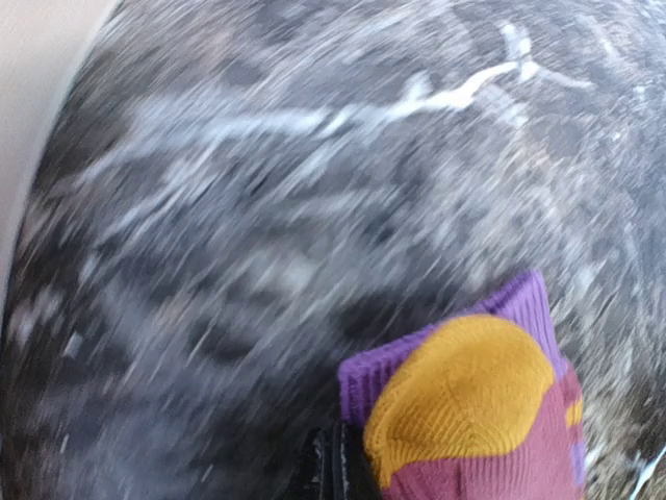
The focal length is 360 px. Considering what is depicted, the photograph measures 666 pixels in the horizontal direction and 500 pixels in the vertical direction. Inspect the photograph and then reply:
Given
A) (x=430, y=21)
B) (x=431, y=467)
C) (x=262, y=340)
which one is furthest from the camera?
(x=430, y=21)

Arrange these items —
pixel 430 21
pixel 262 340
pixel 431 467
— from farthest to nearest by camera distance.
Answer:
pixel 430 21 → pixel 262 340 → pixel 431 467

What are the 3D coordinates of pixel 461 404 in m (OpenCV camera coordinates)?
(0.034, 0.038, 0.080)

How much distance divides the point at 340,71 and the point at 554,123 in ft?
0.294

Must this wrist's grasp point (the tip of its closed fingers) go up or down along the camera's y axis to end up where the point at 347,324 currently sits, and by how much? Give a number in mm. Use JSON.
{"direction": "up", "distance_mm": 31}

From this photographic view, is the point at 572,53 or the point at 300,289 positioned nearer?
the point at 300,289

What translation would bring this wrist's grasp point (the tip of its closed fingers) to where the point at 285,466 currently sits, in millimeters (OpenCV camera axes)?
(-14, 12, 2)

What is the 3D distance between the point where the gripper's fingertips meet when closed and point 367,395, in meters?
0.017

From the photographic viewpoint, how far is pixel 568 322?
110mm

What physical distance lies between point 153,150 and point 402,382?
96 millimetres

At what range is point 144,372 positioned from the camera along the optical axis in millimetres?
91

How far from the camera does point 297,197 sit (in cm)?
10.2

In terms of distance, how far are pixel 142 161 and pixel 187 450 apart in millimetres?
88

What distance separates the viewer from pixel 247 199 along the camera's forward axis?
0.100 m

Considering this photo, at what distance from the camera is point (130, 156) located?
97mm

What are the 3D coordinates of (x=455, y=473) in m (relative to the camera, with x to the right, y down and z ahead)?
(0.033, 0.055, 0.073)

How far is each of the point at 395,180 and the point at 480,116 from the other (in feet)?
0.144

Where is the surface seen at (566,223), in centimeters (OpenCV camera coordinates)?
(9.2, -1.1, 11.4)

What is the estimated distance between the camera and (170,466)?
88 millimetres

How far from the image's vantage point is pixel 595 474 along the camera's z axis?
0.106m

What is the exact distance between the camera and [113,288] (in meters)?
0.092

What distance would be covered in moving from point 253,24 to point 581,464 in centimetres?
20.3

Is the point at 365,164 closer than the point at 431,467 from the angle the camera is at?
No

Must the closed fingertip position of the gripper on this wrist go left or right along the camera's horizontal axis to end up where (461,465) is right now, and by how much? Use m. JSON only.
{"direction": "right", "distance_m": 0.032}

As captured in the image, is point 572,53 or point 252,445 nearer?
point 252,445

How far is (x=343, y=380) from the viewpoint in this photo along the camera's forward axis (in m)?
0.091

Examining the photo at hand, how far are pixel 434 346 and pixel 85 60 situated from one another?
14.9 centimetres
